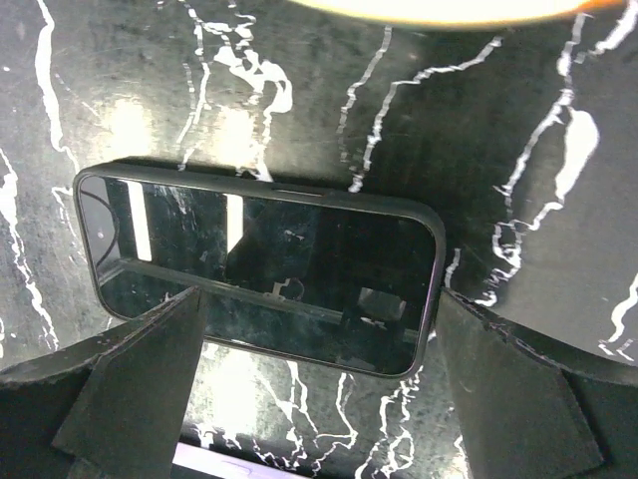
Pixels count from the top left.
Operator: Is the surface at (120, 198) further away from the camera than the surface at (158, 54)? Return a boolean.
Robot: True
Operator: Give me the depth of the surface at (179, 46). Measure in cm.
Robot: About 13.9 cm.
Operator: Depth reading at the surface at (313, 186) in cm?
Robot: About 14.7 cm.
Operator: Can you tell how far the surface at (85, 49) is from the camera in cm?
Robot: About 14.8 cm.
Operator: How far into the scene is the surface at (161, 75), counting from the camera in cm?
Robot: About 14.5 cm.
